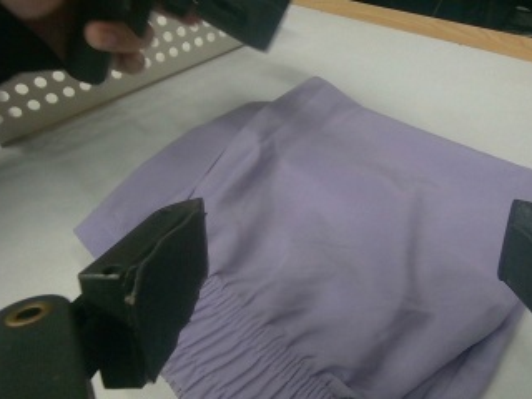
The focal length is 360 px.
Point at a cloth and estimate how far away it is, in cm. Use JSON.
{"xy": [356, 225], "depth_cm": 21.6}
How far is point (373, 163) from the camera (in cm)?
25.2
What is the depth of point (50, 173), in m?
0.282
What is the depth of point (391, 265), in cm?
19.4
